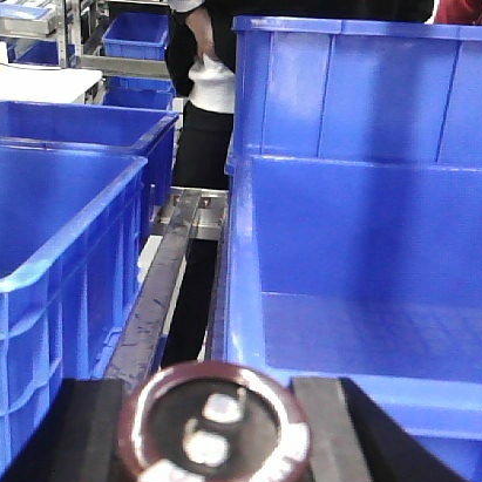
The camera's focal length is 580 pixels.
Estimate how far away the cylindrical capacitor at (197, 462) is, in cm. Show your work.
Physical size ≈ 2.6 cm
Opposite edges: (122, 462), (306, 462)
Apparent size = 306 - 122 = 184 px
Depth = focal length · physical size / apparent size = 580 · 2.6 / 184 = 8.2 cm
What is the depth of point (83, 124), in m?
1.01
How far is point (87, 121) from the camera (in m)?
1.01
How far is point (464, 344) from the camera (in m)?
0.59
